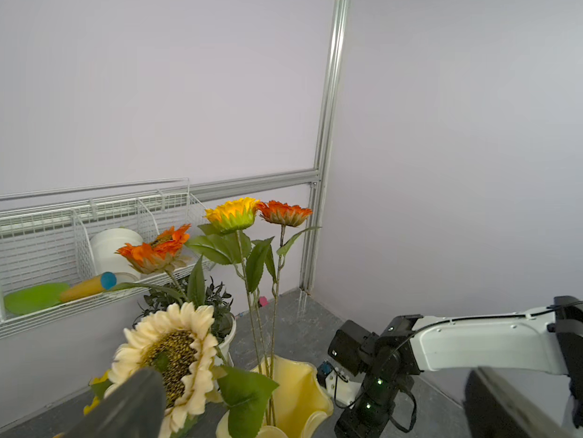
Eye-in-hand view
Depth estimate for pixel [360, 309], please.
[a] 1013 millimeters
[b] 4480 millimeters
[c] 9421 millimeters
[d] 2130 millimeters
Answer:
[a] 1013 millimeters
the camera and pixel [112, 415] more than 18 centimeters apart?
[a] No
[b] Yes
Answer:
[a] No
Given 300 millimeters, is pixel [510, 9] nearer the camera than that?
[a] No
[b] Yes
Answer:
[a] No
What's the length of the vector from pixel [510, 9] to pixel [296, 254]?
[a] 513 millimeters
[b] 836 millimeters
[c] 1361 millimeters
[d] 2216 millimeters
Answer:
[b] 836 millimeters
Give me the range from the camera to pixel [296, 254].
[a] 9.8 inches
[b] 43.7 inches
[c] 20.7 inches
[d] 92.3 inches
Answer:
[b] 43.7 inches
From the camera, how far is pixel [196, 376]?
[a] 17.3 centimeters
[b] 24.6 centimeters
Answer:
[b] 24.6 centimeters
